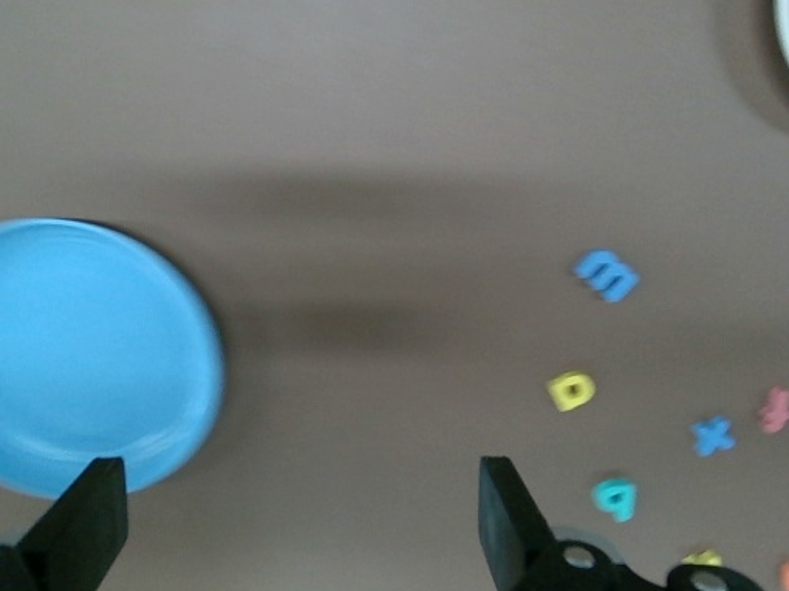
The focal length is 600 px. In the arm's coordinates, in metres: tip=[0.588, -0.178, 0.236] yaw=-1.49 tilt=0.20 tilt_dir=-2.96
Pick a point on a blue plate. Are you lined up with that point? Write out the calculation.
Blue plate: at (56, 345)
Where the gripper would land: (318, 235)
Error right in the image ~ -0.179 m
Error up in the image ~ -0.069 m
Image right, in the arm's axes = (cos(yaw), sin(yaw)) = (cos(-1.49), sin(-1.49)) = (0.081, -0.997)
Image up, in the arm's axes = (-sin(yaw), cos(yaw)) = (0.997, 0.081)
Move = error right * image right + error up * image up = -0.179 * (0.081, -0.997) + (-0.069) * (0.997, 0.081) = (-0.083, 0.173) m
New position = tip + move = (0.588, -0.178) + (-0.083, 0.173) = (0.505, -0.005) m
Distance to move = sqrt((-0.083)**2 + 0.173**2) = 0.192 m
Lined up (within 0.02 m)? 0.192 >= 0.02, so no
